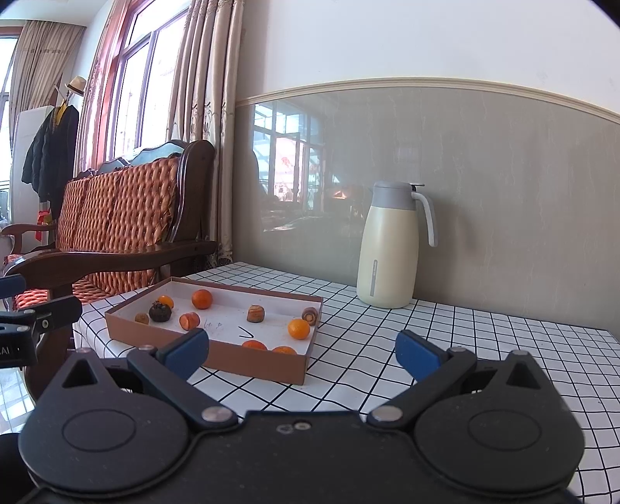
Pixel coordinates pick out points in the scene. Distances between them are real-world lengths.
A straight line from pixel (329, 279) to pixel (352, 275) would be 7 cm long.
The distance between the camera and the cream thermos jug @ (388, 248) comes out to 60 cm.
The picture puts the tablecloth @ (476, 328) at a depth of 52 cm.
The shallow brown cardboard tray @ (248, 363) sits 36 cm from the camera.
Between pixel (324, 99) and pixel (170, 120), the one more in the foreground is pixel (324, 99).
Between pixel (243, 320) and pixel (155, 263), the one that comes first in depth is pixel (243, 320).
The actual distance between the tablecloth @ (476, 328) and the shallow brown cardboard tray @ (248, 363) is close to 46 cm.
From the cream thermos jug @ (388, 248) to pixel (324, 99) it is 49 cm.
